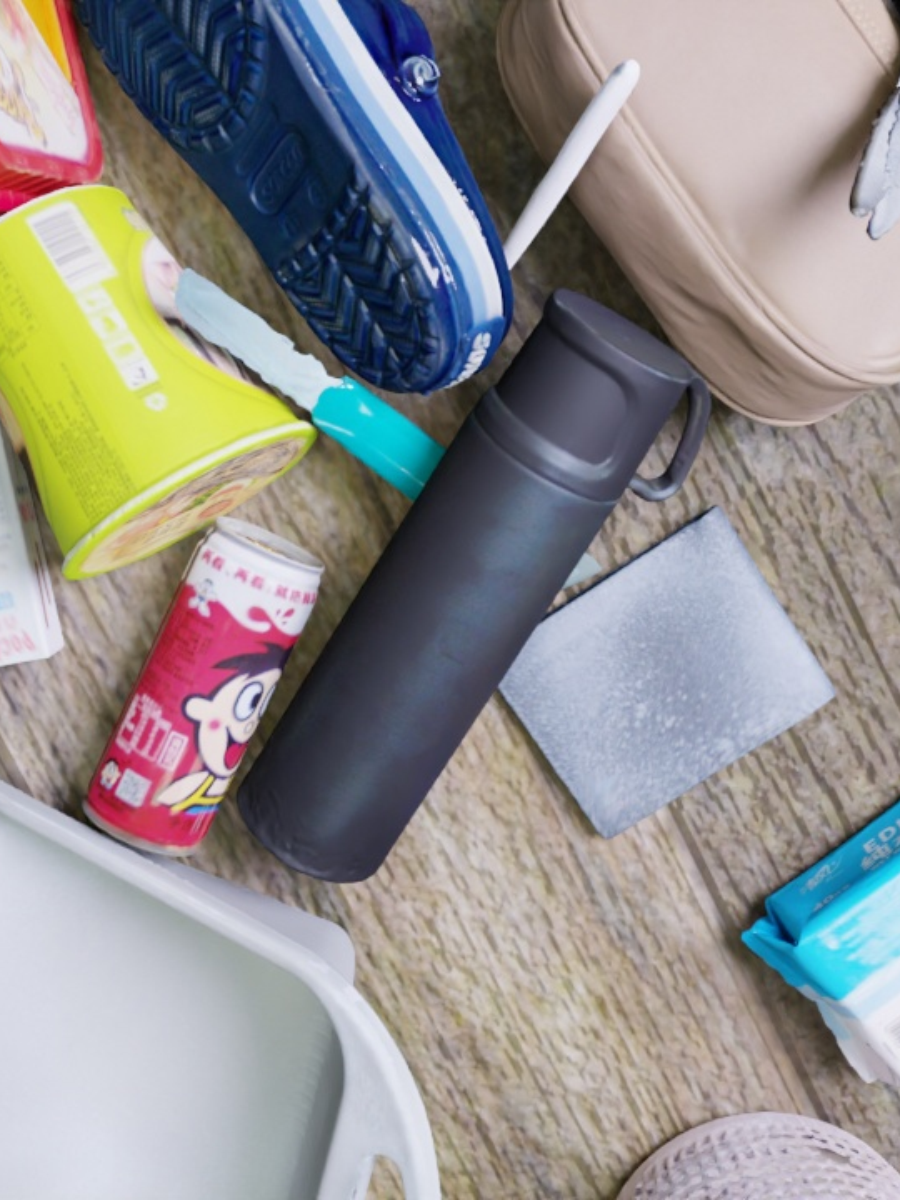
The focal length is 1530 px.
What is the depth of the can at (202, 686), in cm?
63.0
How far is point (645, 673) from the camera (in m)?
0.64
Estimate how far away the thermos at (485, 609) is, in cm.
59.2
